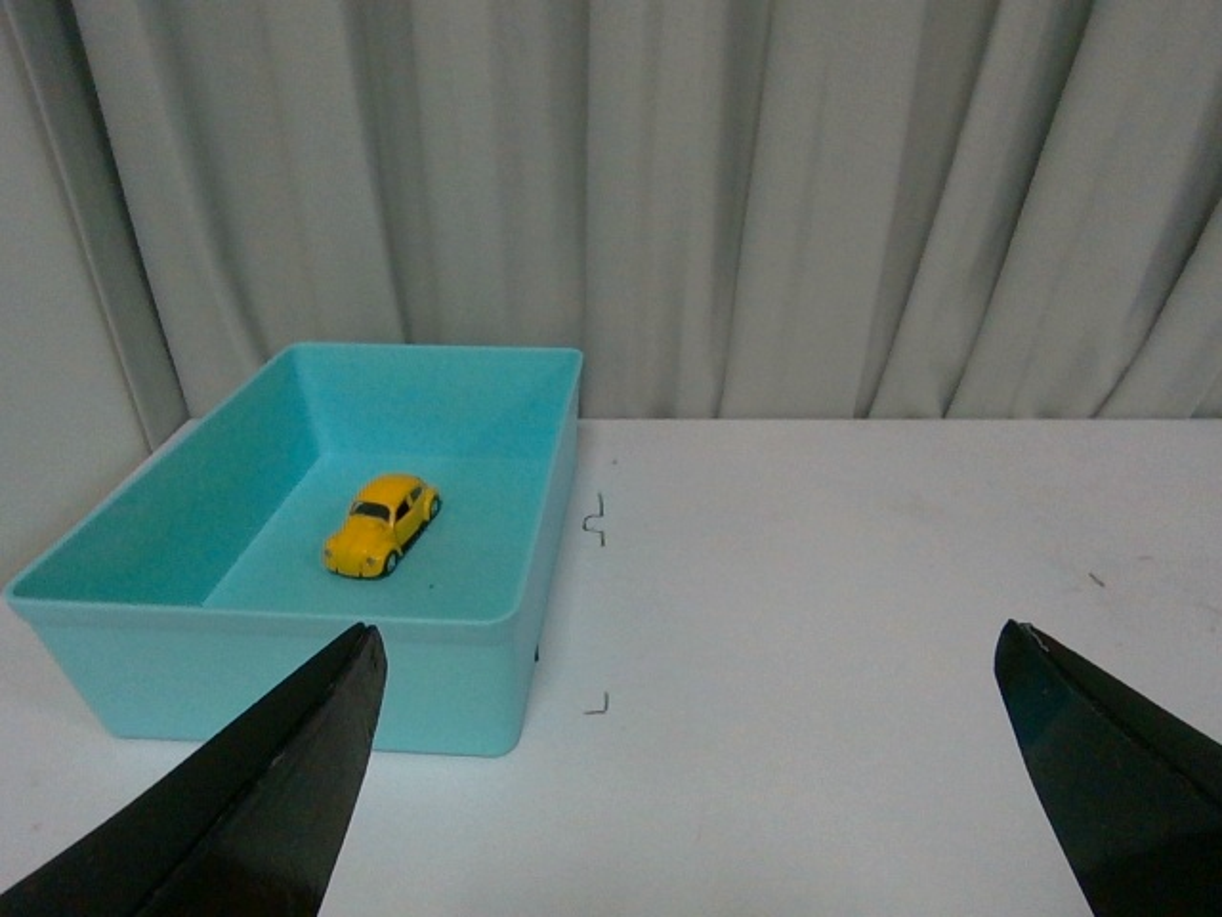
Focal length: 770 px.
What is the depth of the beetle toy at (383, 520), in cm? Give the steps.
Real span ~ 8.0 cm
Endpoints: (341, 575), (416, 478)
Apparent span = sqrt((416 - 341)**2 + (575 - 478)**2) = 123 px
Distance from the camera = focal length * real span / apparent span = 770 * 8.0 / 123 = 50.1 cm
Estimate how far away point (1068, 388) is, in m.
0.652
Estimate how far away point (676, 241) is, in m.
0.577
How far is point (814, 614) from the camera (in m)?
0.491
